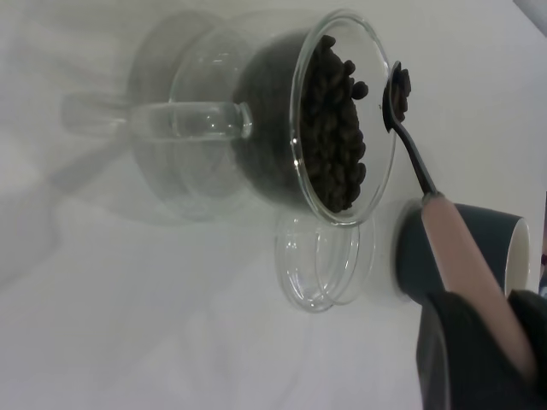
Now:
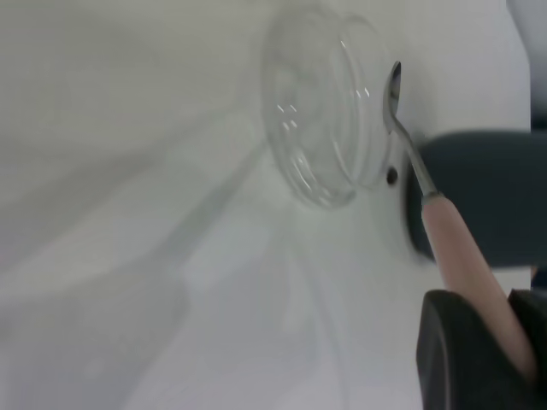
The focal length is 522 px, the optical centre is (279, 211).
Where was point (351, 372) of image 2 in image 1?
out of view
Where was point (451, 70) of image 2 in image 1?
[435, 133]
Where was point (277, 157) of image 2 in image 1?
[277, 298]
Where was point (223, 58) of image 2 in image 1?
[237, 259]
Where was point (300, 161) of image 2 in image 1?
[294, 291]
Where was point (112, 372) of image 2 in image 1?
out of view
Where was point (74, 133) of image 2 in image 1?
[156, 357]
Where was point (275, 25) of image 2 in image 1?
[273, 212]
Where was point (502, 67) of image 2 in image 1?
[500, 88]
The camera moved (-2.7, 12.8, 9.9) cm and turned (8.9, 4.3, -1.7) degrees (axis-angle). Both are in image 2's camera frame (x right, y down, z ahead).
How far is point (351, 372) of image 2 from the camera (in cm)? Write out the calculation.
Match in image 1: out of view, so can't triangulate
Depth ≈ 27.5 cm
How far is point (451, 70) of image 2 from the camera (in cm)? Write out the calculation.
Match in image 1: (435, 133)
Lens distortion: small
Corrected for the turn = (435, 133) rotated by (-8.9, -4.3, 1.7) degrees = (393, 219)
Parallax in y = 219 - 70 = 149 px
Pixels from centre = 219 - 211 = 8 px
Depth = (focal length · move down - pixels from centre · move ahead) / parallax = (522 · 12.8 - 8 · 9.9) / 149 = (6681.6 - 79.2) / 149 = 6602.4 / 149 = 44.3 cm
